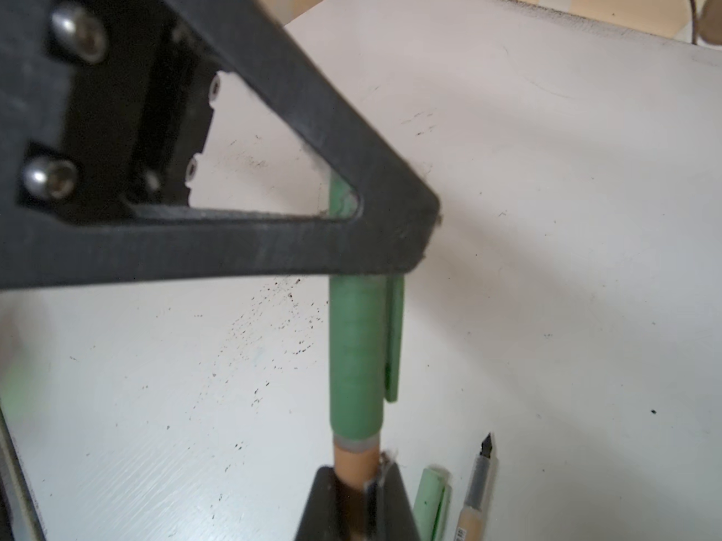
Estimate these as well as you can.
(1) Work out how far pixel (5, 524) is from the camera's viewpoint.
Solution: 24.0 centimetres
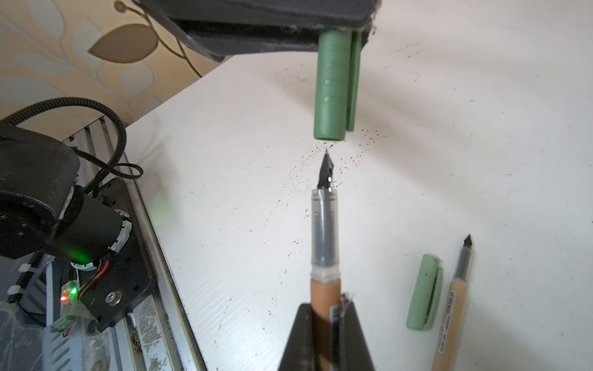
(2) Work out how far pixel (467, 276) is from the camera's viewpoint.
Solution: 19.7 centimetres
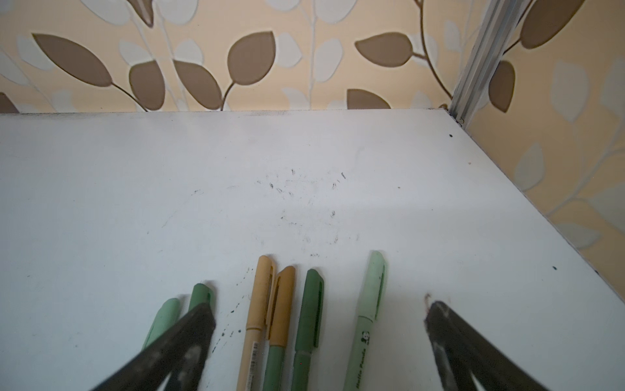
(3) Work out how far pixel (478, 328) is from the camera's viewpoint.
Solution: 17.3 centimetres
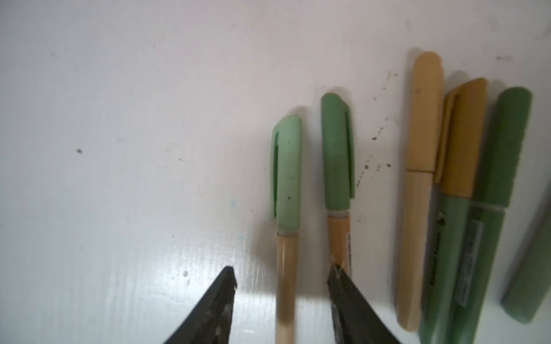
(4) Work out how far pixel (114, 318) is from the camera's viewpoint.
Solution: 11.5 centimetres
